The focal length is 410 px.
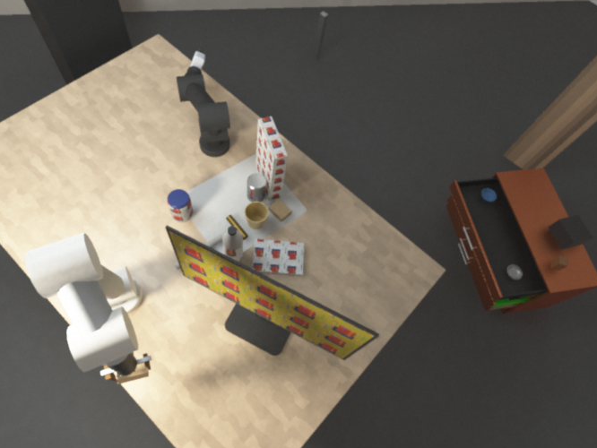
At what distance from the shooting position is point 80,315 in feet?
2.806

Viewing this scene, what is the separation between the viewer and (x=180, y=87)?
5.279ft

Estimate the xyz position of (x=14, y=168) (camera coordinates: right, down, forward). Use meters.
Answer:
(-1.114, -0.216, 1.592)

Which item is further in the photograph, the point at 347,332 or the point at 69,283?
the point at 347,332

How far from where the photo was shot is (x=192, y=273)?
1.323 metres

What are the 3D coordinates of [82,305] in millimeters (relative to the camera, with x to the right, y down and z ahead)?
(-457, 173, 853)

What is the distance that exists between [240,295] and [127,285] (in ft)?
1.209

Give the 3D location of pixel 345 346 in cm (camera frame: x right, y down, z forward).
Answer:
(13.6, 35.7, 120.0)

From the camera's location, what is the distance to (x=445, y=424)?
7.391 feet

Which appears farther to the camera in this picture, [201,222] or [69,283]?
[201,222]

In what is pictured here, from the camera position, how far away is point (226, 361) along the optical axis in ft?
4.487

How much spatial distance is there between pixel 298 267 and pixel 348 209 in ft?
1.121

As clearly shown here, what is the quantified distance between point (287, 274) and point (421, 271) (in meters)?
0.524

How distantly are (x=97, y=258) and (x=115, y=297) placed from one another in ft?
1.287

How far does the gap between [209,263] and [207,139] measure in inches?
26.32

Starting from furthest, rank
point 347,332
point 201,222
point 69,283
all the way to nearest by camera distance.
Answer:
point 201,222, point 347,332, point 69,283

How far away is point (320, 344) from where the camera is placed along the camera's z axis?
1.312 metres

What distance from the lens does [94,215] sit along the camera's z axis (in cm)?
154.5

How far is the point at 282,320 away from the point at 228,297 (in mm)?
207

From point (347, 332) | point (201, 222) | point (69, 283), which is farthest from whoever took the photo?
point (201, 222)

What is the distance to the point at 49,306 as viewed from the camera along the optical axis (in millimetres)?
2267

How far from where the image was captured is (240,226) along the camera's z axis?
62.14 inches
